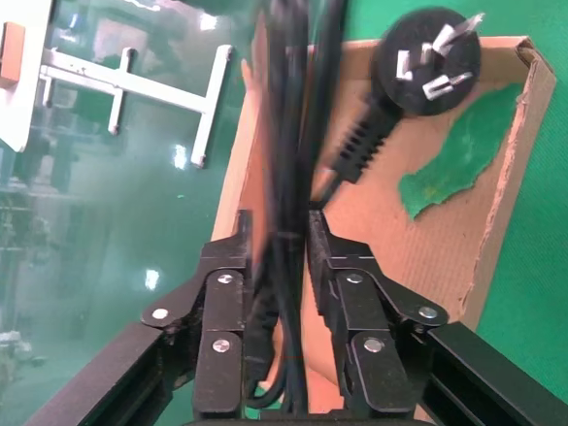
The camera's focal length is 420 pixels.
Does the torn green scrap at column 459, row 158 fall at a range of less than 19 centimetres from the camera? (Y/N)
N
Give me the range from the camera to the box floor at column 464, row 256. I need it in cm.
The depth is 26.3 centimetres.
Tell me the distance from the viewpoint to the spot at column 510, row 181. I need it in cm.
The spot at column 510, row 181 sits about 23.2 centimetres away.
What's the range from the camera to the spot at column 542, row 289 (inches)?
Depth: 9.3 inches.
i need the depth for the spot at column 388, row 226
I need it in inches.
That's 11.7 inches.
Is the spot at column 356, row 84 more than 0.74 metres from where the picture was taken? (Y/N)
N
